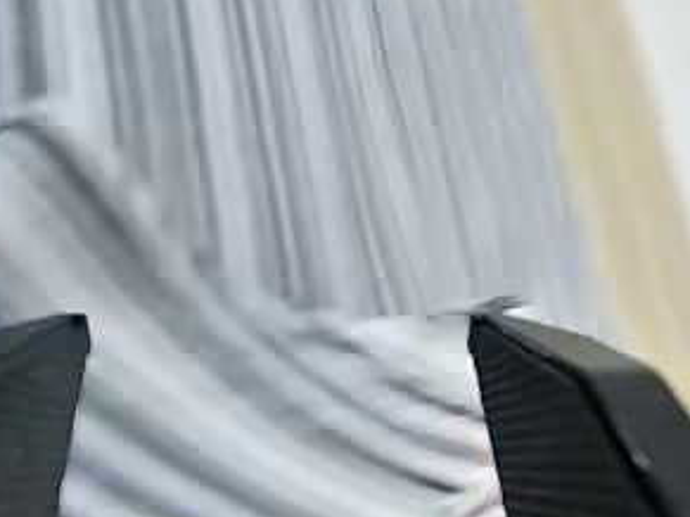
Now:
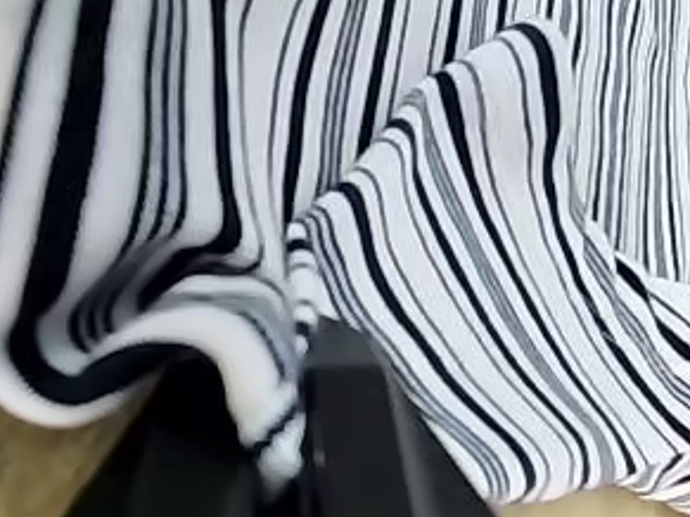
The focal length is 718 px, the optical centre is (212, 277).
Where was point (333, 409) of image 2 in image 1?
moved
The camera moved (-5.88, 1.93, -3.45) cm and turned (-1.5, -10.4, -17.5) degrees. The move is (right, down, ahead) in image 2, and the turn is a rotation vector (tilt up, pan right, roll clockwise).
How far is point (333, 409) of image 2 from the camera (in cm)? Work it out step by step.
Same point in image 1: it moved, so can't triangulate
Depth by eye ≈ 6.9 cm
